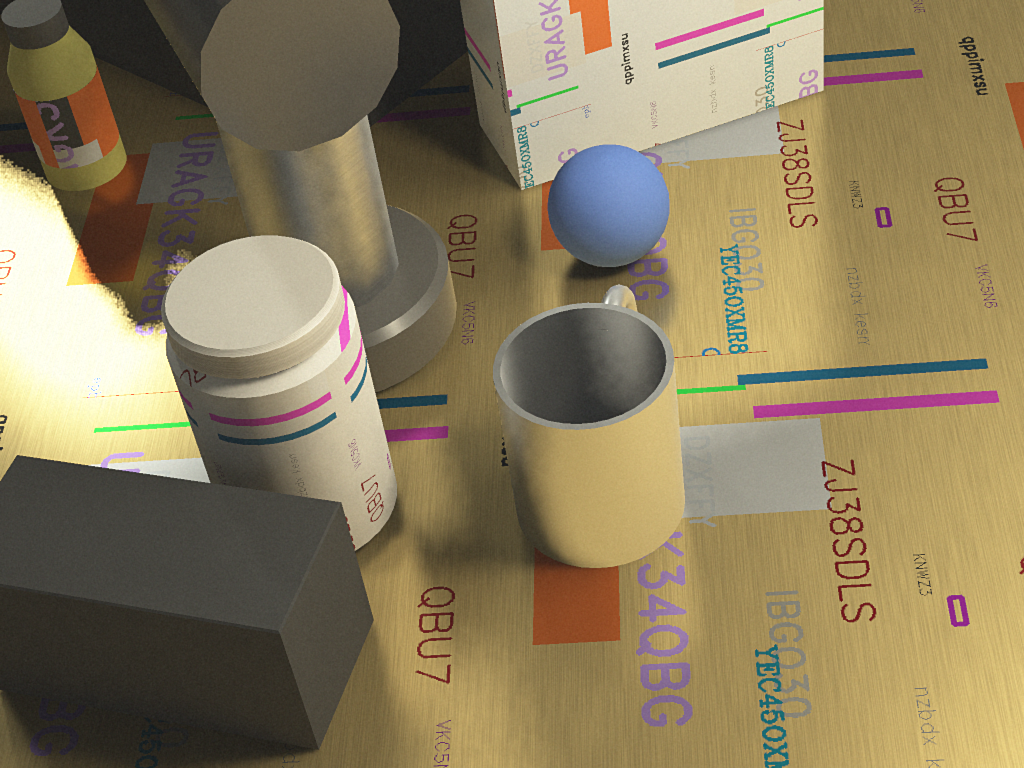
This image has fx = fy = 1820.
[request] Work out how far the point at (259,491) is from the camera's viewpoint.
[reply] Depth: 68.0cm.
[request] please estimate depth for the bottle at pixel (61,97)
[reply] Its depth is about 91.0cm.
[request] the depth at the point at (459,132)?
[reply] About 94.7cm from the camera.
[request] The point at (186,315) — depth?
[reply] About 67.7cm from the camera.
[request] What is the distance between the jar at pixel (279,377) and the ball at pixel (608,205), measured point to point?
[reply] Around 21.0cm, point to point.
